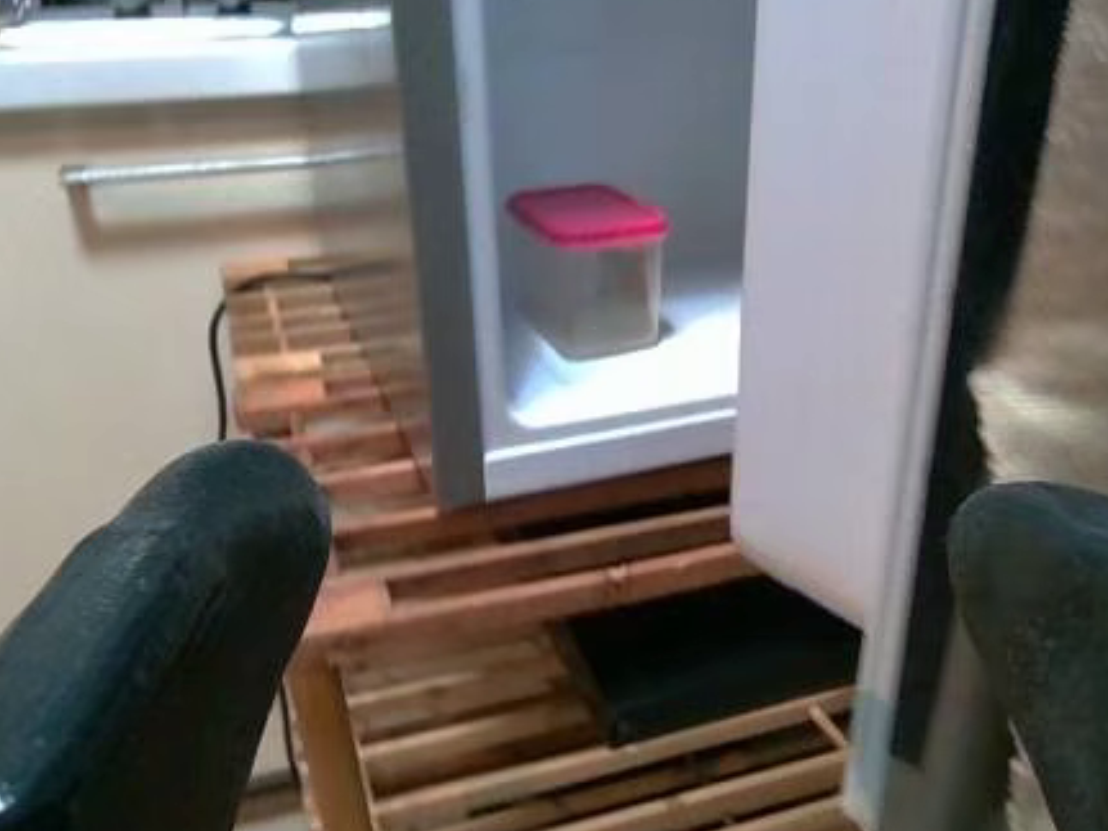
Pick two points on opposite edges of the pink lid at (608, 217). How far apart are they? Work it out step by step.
Physical size ≈ 7.4 cm
Edges: (518, 217), (667, 217)
Size in pixels = 667 - 518 = 149 px
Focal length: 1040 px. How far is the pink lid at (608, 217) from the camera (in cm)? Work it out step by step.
Depth = focal length · physical size / size in pixels = 1040 · 7.4 / 149 = 51.7 cm
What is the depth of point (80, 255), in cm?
75.8
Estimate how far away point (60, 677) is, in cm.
6.1
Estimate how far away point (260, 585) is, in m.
0.083
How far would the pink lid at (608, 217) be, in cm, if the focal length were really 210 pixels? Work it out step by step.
Depth = focal length · physical size / size in pixels = 210 · 7.4 / 149 = 10.4 cm
